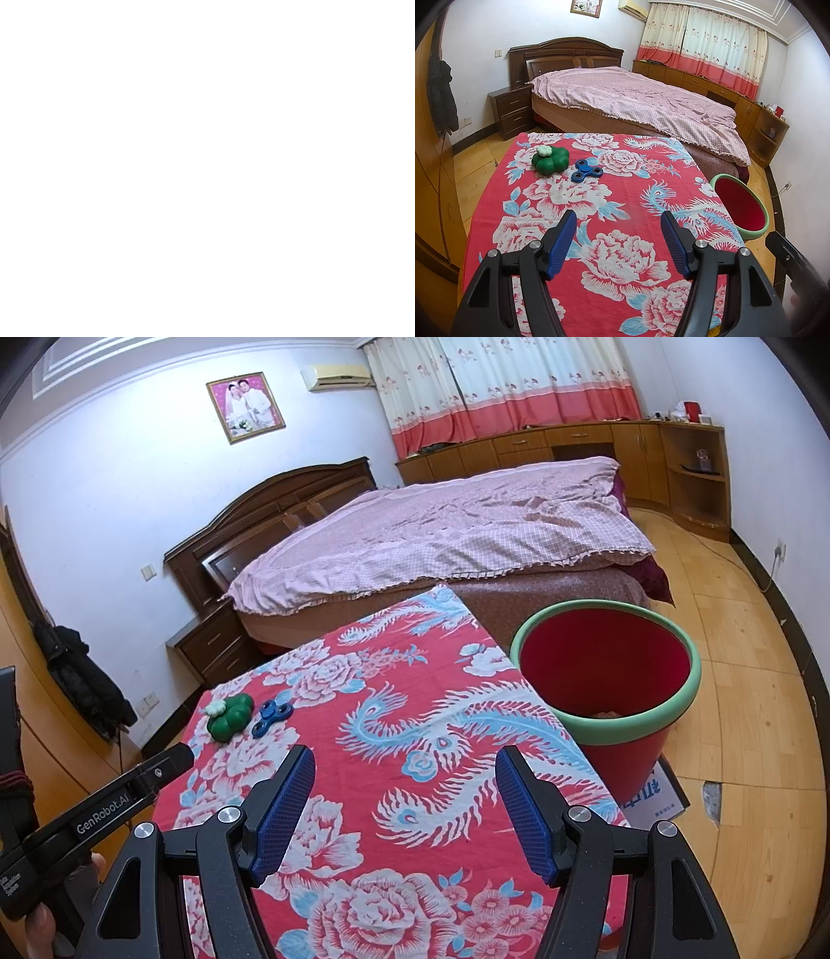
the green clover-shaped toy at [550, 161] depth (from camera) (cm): 33.3
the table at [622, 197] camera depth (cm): 31.8
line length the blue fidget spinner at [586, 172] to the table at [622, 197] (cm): 9.8
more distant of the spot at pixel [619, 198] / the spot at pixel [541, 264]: spot at pixel [619, 198]
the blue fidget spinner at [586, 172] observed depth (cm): 34.8
